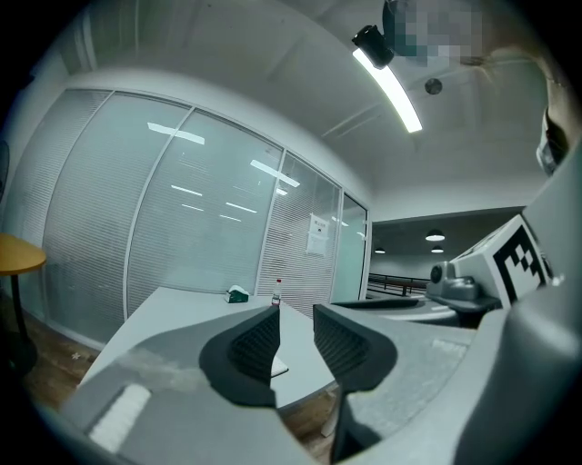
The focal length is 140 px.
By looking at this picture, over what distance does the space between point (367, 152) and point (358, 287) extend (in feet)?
9.004

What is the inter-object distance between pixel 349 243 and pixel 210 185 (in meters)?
2.002

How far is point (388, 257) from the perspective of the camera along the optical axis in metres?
4.758

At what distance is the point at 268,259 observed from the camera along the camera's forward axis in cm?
126.5

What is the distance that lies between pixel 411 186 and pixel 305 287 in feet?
8.252

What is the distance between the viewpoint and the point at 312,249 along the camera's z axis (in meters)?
1.585

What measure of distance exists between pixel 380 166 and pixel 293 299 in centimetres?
323.2

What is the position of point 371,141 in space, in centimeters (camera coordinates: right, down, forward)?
(151.2, -178.5, 212.1)

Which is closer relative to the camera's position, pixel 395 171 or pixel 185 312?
pixel 185 312

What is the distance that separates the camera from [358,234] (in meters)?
2.283

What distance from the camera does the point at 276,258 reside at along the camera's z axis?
1.314 meters

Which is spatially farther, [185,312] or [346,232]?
[346,232]

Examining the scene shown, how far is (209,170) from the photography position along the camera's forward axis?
0.994 metres

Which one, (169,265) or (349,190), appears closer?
(169,265)

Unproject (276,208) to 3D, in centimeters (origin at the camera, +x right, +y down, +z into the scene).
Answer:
(-15.7, -25.5, 134.8)

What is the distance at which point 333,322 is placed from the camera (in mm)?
81

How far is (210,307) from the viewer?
0.704 m

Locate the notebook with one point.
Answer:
(279, 368)
